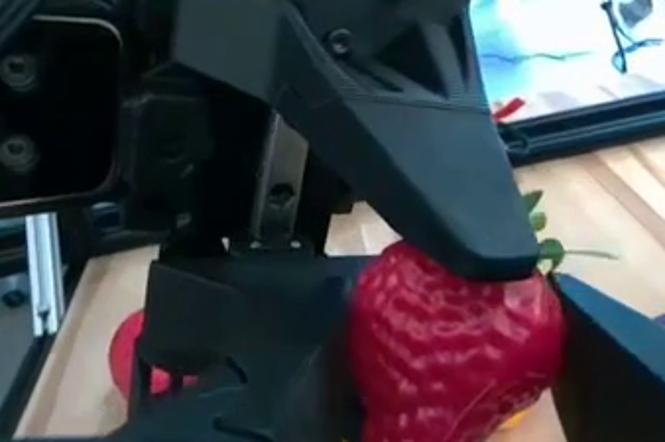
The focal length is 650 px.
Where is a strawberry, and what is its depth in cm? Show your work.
Position in the image: (453, 358)
Opposite edges: (351, 357), (535, 399)
Size in the image = sqrt((535 - 351)^2 + (399 - 357)^2) = 189 px
Real size: about 2.6 cm
Distance = focal length * real size / size in the image = 650 * 2.6 / 189 = 8.9 cm
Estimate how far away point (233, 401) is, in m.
0.066
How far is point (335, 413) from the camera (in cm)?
9.0
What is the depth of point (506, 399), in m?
0.085
